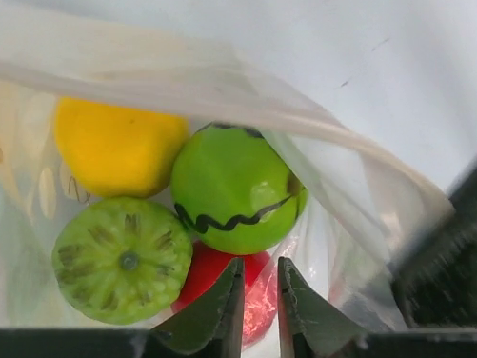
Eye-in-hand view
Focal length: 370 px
The yellow fruit is approximately 7 centimetres in width.
In this image, the depth of the toy food at 123,255 is roughly 20 centimetres.
The picture puts the yellow fruit at a depth of 21 centimetres.
